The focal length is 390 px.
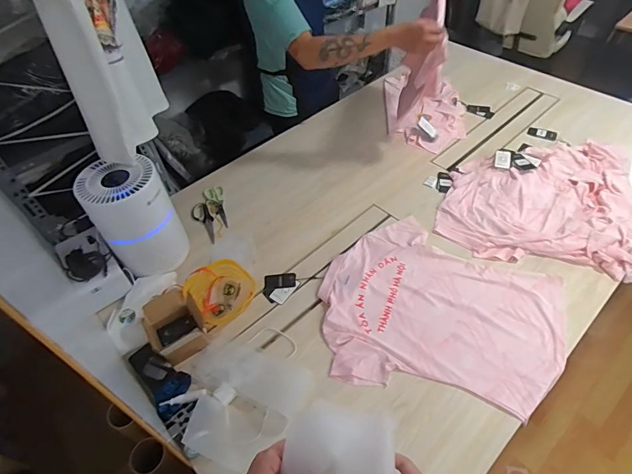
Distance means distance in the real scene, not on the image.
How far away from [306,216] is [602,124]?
1236 mm

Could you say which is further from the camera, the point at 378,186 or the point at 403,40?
the point at 378,186

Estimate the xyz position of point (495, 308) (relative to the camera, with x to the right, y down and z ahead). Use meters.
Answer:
(0.464, 0.185, 1.002)

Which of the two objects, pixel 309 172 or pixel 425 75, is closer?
pixel 425 75

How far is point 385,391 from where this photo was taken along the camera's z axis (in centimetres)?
89.8

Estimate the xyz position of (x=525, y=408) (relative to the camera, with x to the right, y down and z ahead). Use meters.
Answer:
(0.456, 0.374, 0.844)

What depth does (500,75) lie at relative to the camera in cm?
182.6

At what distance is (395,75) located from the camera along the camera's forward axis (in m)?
1.853

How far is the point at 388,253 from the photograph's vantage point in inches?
44.85

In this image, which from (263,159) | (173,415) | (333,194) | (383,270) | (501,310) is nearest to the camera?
(173,415)

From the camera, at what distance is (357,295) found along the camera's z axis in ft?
3.463

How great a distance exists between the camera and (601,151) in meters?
1.392

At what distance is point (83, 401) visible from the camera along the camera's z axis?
1.580 meters

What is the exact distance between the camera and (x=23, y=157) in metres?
0.934

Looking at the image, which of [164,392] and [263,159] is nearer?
[164,392]

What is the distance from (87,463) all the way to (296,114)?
1608 millimetres

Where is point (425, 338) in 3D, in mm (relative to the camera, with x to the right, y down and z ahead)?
(275, 255, 971)

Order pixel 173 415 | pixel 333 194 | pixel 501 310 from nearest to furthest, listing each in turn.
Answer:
pixel 173 415 → pixel 501 310 → pixel 333 194

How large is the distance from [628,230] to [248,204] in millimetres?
1147

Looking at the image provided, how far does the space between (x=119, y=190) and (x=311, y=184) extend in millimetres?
615

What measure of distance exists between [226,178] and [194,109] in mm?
1183

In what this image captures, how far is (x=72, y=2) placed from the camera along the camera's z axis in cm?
69.1

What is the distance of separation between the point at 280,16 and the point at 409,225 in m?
0.750
